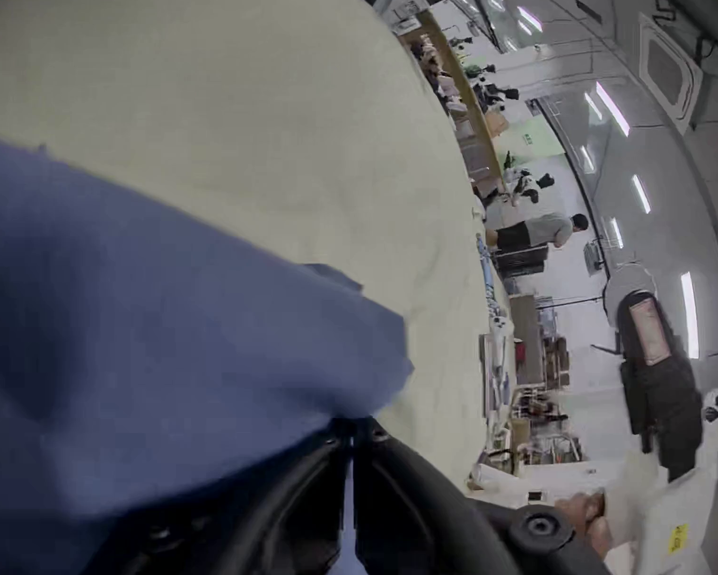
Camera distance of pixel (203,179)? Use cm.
8.0
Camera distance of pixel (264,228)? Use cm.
10.3
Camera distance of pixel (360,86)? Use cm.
21.8
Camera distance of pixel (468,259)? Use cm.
48.5
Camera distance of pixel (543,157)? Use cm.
367.5
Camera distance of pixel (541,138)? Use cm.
372.9
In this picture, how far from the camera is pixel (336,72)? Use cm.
18.2
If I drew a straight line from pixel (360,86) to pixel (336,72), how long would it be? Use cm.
4.4
